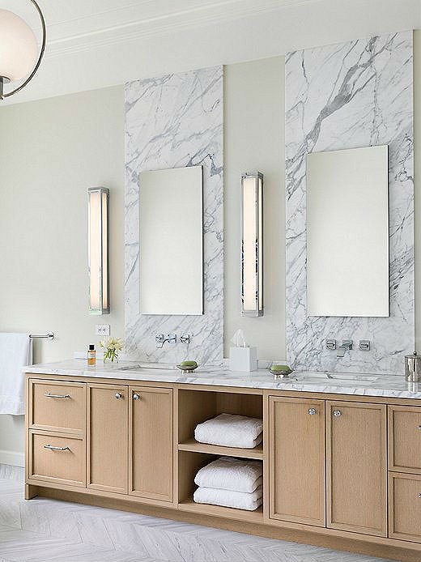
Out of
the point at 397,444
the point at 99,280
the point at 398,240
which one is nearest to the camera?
the point at 397,444

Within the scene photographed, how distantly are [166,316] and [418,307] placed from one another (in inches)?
60.3

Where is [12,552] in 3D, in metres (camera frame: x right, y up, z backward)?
(-0.95, -1.31, -3.10)

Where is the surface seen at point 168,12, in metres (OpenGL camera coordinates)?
(-0.22, 1.44, -3.44)

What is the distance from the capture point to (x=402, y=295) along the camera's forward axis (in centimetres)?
342

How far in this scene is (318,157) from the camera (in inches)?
143

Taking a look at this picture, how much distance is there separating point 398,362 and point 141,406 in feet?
4.61

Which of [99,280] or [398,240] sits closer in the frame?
[398,240]

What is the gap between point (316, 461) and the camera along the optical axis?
10.1 ft

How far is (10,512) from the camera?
3660 mm

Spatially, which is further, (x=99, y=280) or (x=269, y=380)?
(x=99, y=280)

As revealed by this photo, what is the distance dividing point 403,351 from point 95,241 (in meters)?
2.06

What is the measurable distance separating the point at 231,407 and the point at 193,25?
216cm

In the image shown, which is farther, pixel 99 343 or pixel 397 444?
pixel 99 343

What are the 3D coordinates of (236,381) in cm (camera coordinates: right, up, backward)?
(13, -51, -328)

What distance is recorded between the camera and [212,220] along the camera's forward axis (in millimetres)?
3930

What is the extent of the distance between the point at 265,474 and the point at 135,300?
1.48 m

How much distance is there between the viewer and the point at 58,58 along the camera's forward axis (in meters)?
3.94

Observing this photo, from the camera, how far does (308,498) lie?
3.10m

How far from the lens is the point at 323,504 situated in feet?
10.0

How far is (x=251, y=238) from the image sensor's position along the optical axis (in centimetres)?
378

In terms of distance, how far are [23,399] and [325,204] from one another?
8.02ft

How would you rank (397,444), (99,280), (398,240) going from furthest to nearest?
(99,280) → (398,240) → (397,444)
